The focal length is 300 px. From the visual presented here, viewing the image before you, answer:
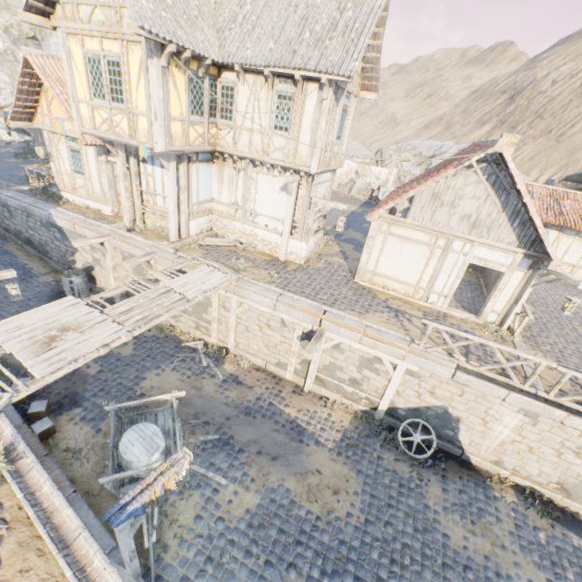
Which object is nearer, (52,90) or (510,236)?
(510,236)

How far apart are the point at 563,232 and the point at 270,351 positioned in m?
17.7

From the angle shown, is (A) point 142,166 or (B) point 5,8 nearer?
(A) point 142,166

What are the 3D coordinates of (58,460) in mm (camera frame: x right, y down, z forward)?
(-6344, 4627, 8055)

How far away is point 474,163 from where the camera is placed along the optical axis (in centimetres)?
946

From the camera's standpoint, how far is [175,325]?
1342cm

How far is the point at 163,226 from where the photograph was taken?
1425 centimetres

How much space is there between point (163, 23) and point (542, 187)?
21681 mm

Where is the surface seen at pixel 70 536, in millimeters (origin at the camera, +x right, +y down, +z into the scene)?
(-3183, 3542, 4258)

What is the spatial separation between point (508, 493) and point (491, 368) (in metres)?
4.30

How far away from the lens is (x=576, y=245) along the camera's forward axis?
16.5 m

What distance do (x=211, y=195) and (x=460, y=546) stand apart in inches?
609

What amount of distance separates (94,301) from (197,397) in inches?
181

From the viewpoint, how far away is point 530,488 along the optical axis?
9.33 m

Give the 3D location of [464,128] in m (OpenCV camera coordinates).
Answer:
(35.02, -32.80, 59.89)

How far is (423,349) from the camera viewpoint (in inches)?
360

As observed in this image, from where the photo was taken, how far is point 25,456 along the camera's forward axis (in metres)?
5.01

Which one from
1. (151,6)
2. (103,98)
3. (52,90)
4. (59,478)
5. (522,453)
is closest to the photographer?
(59,478)

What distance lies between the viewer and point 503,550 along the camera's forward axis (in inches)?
310

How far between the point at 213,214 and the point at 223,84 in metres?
5.41

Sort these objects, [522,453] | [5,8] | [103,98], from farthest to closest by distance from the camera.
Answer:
[5,8]
[103,98]
[522,453]

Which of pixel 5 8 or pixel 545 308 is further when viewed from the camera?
pixel 5 8

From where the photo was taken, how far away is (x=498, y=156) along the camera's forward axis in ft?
30.0
